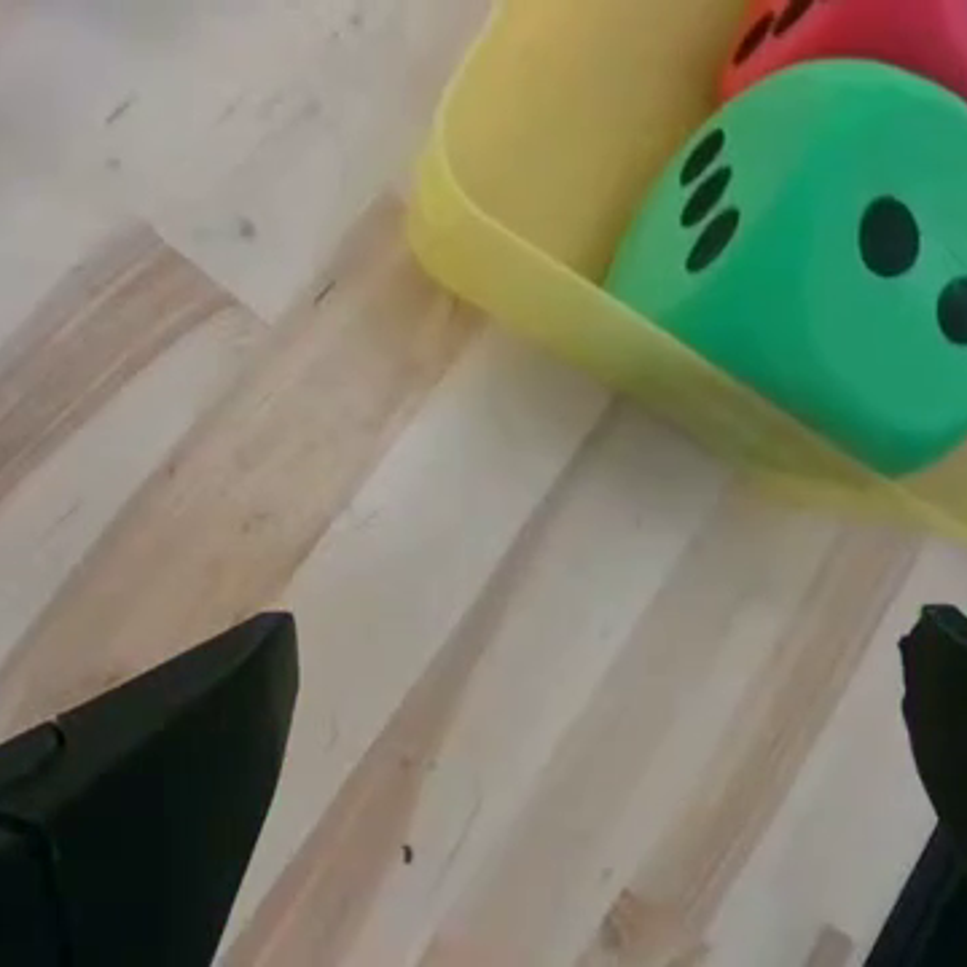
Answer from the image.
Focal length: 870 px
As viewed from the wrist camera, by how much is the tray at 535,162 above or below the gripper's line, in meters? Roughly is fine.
A correction of 0.06 metres up.
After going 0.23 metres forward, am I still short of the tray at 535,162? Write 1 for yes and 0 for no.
0
